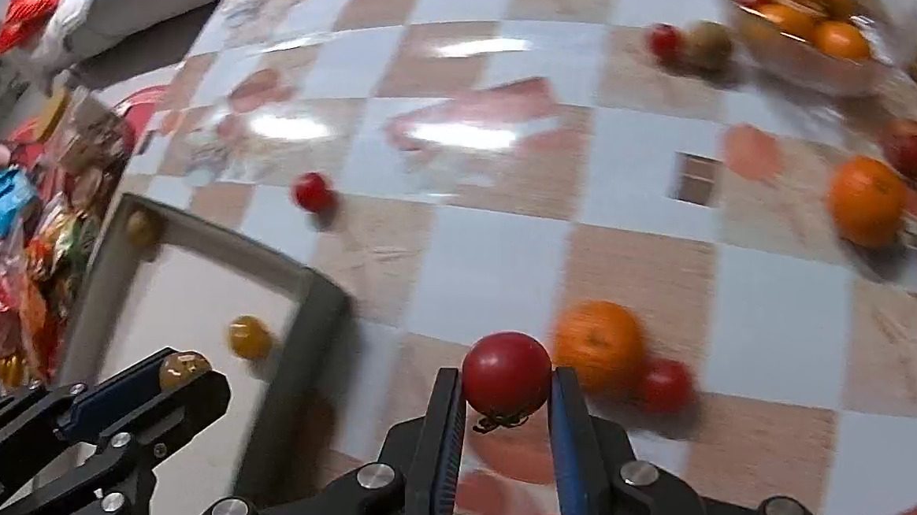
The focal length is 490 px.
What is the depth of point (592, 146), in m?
0.23
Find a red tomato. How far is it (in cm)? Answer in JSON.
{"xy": [506, 370], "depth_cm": 11.0}
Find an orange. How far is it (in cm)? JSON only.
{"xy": [597, 346], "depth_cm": 16.5}
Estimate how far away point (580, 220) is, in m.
0.21
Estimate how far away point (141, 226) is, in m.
0.27
